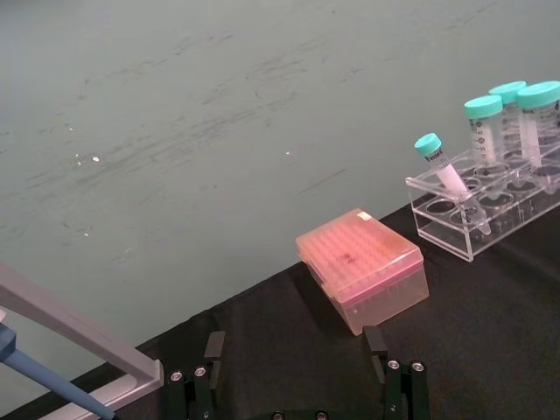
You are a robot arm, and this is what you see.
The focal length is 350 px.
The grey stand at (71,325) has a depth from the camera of 29 centimeters.
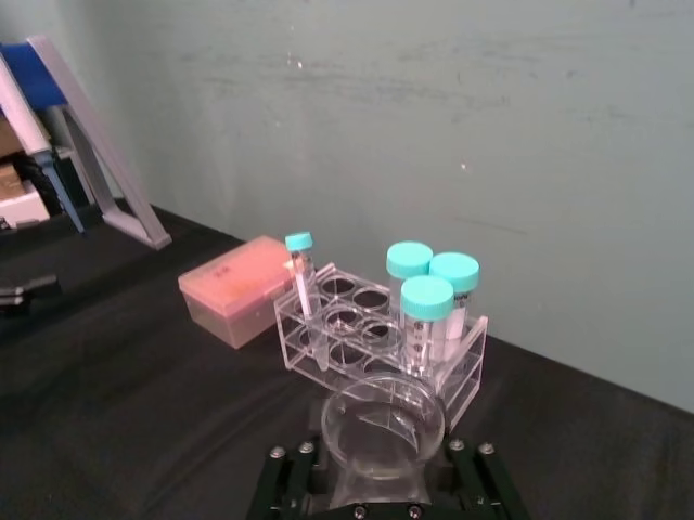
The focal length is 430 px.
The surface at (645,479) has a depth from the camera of 29 centimeters.
